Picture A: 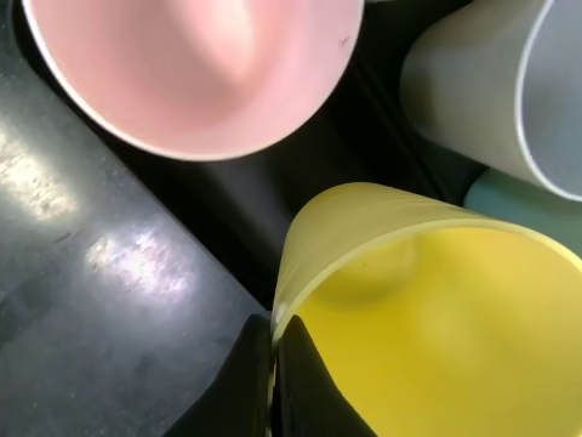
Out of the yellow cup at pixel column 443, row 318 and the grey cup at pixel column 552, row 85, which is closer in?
The yellow cup
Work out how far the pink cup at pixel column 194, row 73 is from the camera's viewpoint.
15.9 cm
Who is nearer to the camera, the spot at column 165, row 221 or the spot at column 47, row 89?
The spot at column 47, row 89
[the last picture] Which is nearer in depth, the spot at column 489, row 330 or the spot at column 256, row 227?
The spot at column 489, row 330
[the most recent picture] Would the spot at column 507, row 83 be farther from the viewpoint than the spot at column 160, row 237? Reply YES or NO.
NO
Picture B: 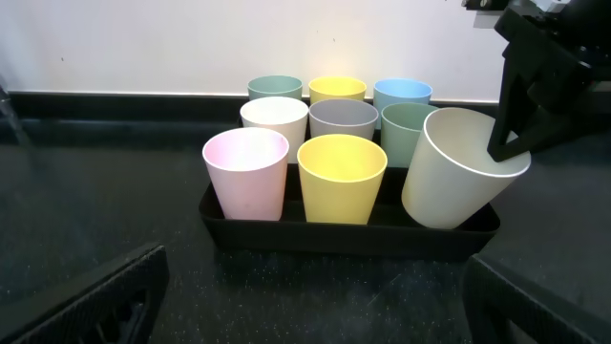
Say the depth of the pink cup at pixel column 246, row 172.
26.3 cm
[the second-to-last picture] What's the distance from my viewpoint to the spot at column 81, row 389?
19.7 cm
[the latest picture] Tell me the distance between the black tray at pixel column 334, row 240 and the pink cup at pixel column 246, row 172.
10.0 cm
